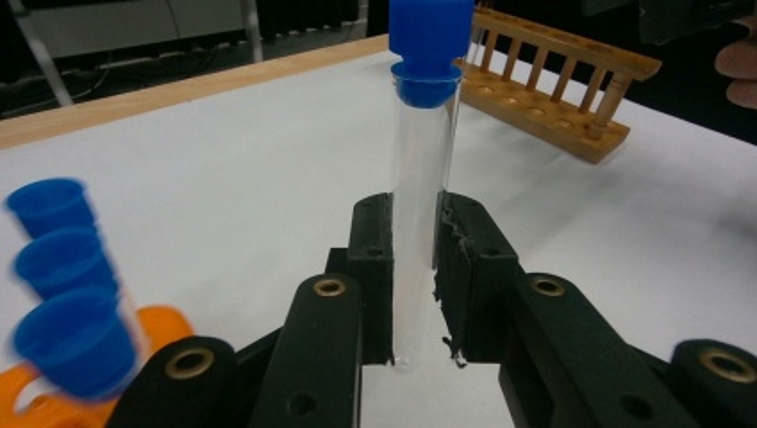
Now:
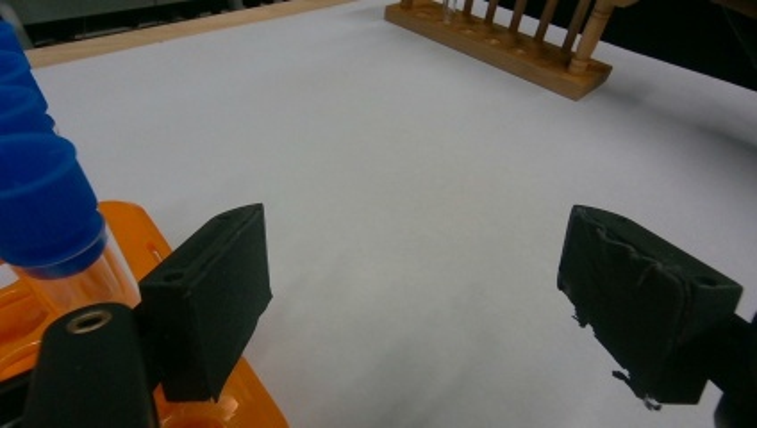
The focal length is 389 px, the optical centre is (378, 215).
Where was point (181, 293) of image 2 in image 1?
on the gripper
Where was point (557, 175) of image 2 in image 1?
[580, 250]
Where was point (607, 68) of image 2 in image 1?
[626, 130]
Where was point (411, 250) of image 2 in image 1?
[436, 337]
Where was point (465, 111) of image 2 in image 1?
[485, 177]
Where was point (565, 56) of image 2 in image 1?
[583, 117]
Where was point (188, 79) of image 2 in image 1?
[215, 142]
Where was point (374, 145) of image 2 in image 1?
hidden
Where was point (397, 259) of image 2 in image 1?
[422, 347]
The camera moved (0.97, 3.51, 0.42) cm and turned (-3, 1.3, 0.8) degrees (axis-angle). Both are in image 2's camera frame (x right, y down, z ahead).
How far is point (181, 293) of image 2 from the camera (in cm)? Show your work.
In image 1: it moves with the camera, so can't triangulate
Estimated depth ~ 6.2 cm
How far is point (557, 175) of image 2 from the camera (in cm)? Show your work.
In image 1: (580, 250)
Lens distortion: small
Without the rotation = (580, 250) rotated by (3, -1.3, -0.8) degrees = (569, 227)
Shift in y = 227 - 175 = 52 px
Pixels from centre = 227 - 215 = 12 px
Depth = (focal length * move down - pixels from centre * move ahead) / shift = (389 * 3.51 - 12 * 0.42) / 52 = (1365.39 - 5.04) / 52 = 1360.35 / 52 = 26.2 cm
